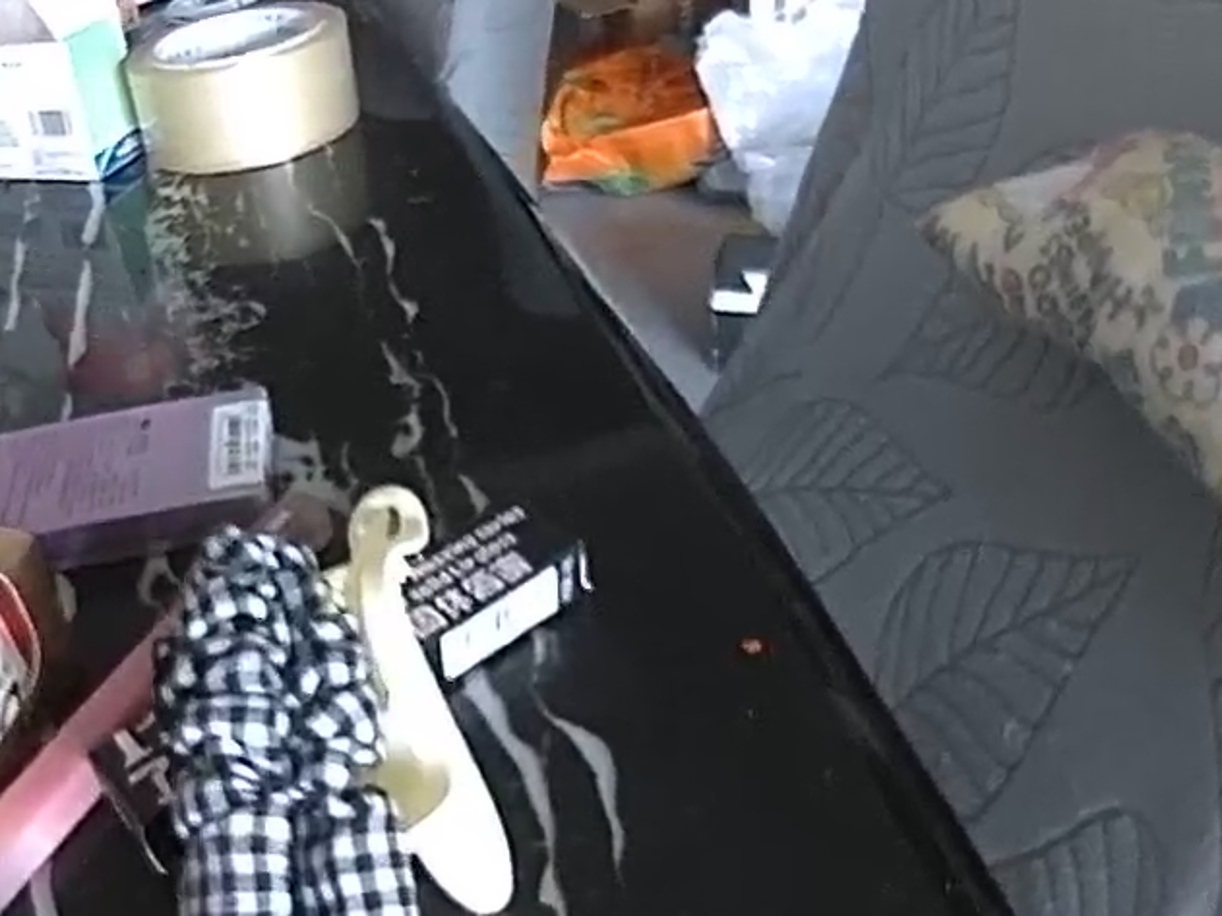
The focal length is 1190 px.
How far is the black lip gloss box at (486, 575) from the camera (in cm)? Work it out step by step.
Actual span ≈ 2.8 cm
Opposite edges: (458, 532), (526, 634)
Span in the image = √((526 − 458)² + (634 − 532)²) = 123 px
Distance from the camera = focal length × actual span ÷ span in the image = 1190 × 2.8 ÷ 123 = 27.1 cm
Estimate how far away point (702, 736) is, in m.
0.253
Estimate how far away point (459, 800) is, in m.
0.224
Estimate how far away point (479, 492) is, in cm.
31.7
